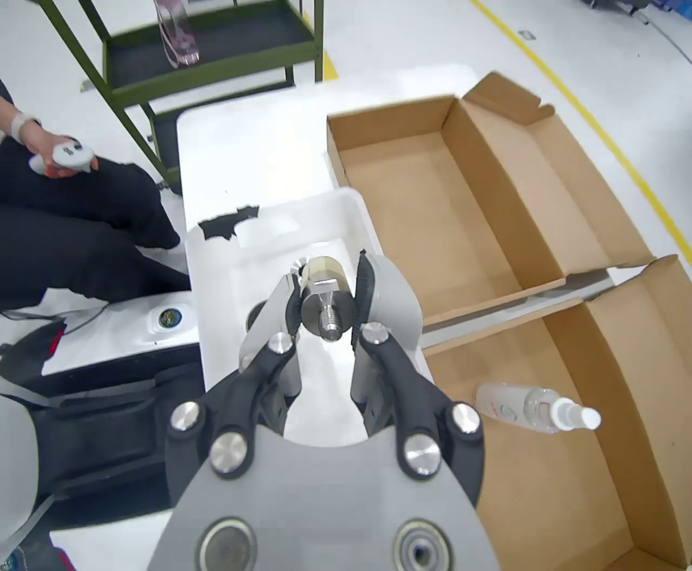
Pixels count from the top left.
### When you look at this picture and think about how far things are from the camera, which would you say is nearer, point (506, 412) or point (544, 190)?
(A) point (506, 412)
(B) point (544, 190)
A

### what depth is point (163, 279) at
(A) 88.9 cm
(B) 60.9 cm
B

### In three-dimensional space, how far apart are point (443, 319) and point (408, 182)?
(A) 23.7 cm
(B) 95.2 cm
(C) 47.5 cm
A

### Point (408, 182) or point (443, 319): which one is farther away from the camera?
(A) point (443, 319)
(B) point (408, 182)
B

### which one closer to camera, point (152, 288) or point (394, 151)?
(A) point (394, 151)
(B) point (152, 288)
A

